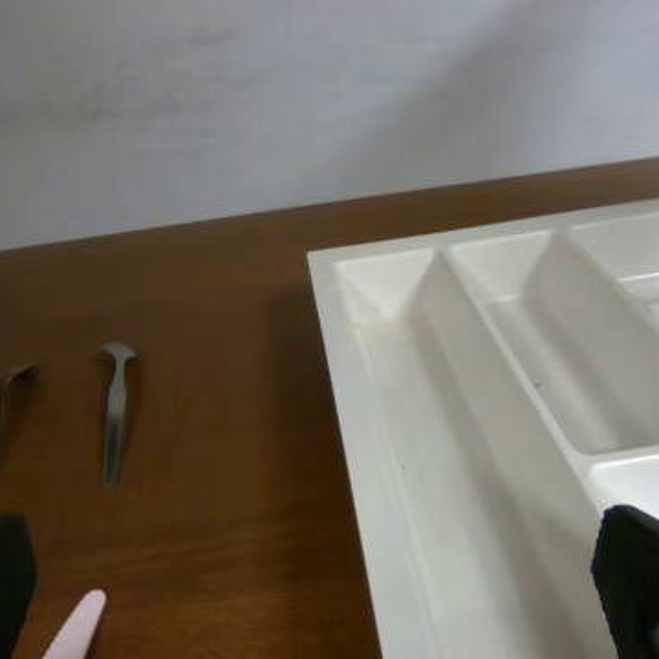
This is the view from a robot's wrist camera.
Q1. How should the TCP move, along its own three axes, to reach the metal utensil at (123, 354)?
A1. left 5.5 inches, down 5.1 inches, forward 11.9 inches

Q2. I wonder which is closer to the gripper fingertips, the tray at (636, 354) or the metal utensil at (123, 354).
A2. the tray

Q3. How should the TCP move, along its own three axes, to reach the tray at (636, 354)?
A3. right 7.1 inches, down 3.4 inches, forward 8.8 inches

